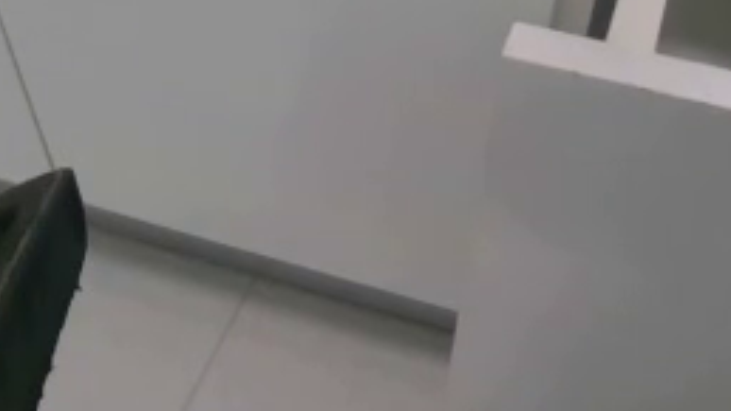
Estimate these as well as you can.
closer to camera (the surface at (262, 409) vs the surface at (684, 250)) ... The surface at (684, 250).
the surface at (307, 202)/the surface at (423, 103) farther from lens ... The surface at (307, 202).
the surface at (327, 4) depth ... 56.0 cm.
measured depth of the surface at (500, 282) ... 35.8 cm.
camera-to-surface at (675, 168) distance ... 29.4 cm.
